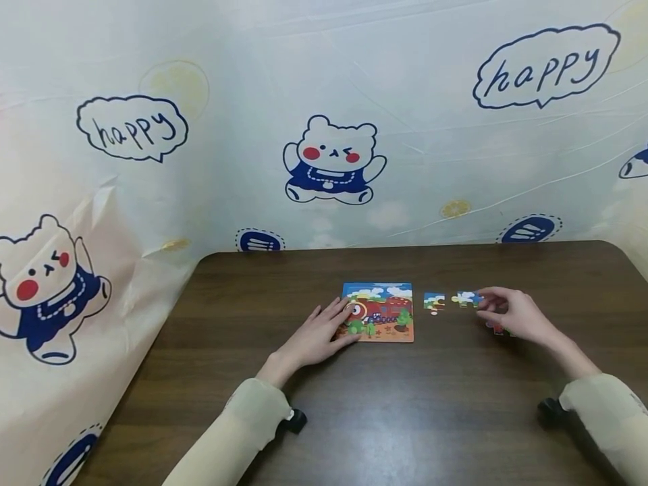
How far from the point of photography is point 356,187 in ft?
2.044

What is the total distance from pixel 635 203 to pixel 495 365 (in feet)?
1.530

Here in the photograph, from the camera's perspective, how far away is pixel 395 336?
58.8 centimetres

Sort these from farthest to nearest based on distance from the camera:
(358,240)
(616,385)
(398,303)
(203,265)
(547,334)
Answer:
(203,265) → (358,240) → (398,303) → (547,334) → (616,385)

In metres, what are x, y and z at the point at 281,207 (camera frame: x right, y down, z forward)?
(-0.088, -0.086, 0.703)

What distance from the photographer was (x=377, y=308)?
643 mm

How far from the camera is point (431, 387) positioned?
20.40 inches

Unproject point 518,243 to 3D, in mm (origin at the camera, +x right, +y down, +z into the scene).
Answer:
(482, 2, 730)

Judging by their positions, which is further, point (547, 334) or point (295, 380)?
point (295, 380)

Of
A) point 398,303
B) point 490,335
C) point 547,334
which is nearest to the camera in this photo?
point 547,334

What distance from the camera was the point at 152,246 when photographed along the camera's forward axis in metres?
0.736

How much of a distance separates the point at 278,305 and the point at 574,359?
532 millimetres

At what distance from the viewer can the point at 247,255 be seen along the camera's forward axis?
0.863 m

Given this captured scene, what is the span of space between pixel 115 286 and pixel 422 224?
0.624m

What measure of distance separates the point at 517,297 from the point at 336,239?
1.390 ft

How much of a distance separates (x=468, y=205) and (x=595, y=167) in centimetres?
23.8

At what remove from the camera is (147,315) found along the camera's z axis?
0.696m

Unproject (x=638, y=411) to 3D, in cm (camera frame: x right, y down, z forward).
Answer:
(37.7, 22.5, 33.5)

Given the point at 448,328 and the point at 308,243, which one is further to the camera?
the point at 308,243

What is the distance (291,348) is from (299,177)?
0.346 m

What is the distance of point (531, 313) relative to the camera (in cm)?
45.5

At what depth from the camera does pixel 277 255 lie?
843mm

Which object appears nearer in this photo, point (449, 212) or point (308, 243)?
point (449, 212)
